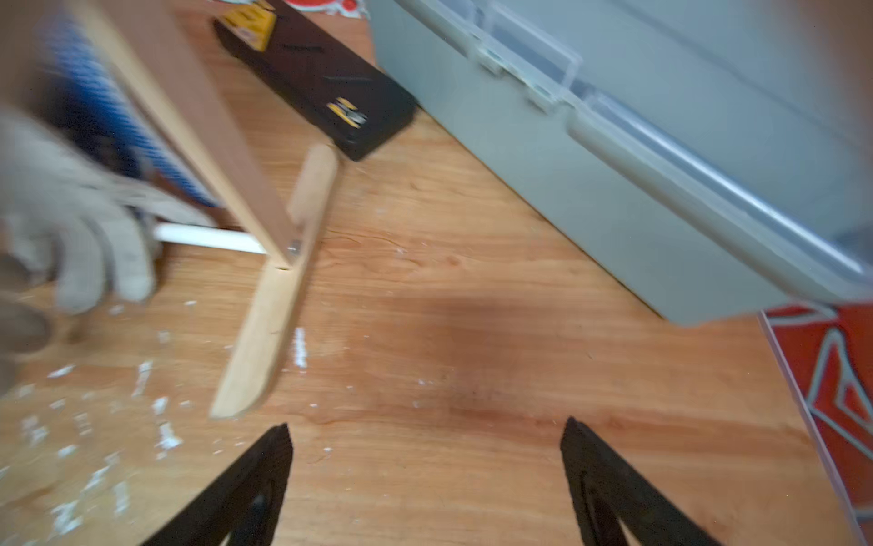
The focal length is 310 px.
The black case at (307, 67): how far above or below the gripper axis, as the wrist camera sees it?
Up by 11.9 cm

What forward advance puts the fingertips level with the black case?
~30.4 cm

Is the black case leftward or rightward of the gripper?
Left

